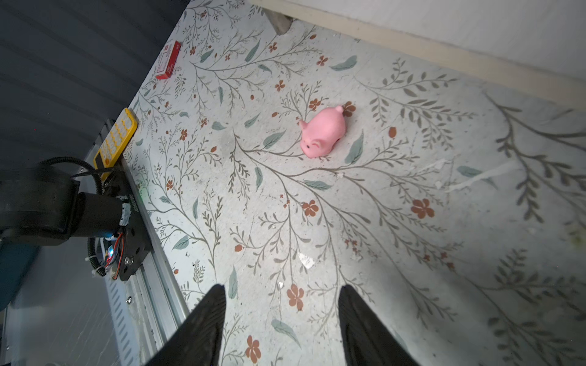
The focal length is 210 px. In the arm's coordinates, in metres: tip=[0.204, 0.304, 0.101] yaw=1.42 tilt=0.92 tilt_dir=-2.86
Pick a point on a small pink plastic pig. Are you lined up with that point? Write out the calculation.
Small pink plastic pig: at (324, 130)
Going straight down, the gripper lands at: (334, 277)
Offset right in the image ≈ 0.010 m, after correcting for the viewing angle (in raw pixels, the point is left of the landing spot)
Offset up in the image ≈ 0.112 m
Image right, in the arm's axes = (cos(yaw), sin(yaw)) = (cos(1.42), sin(1.42)) = (0.150, 0.989)
Image up, in the arm's axes = (-sin(yaw), cos(yaw)) = (-0.989, 0.150)
Move = offset right · image right + offset up · image up = 0.010 · (0.150, 0.989) + 0.112 · (-0.989, 0.150) = (-0.109, 0.027) m
Target = tip + move = (0.204, 0.304) + (-0.109, 0.027) = (0.095, 0.331) m
Distance to move = √((-0.109)² + 0.027²) = 0.112 m
Lined up (within 0.02 m)? 0.112 ≥ 0.02, so no
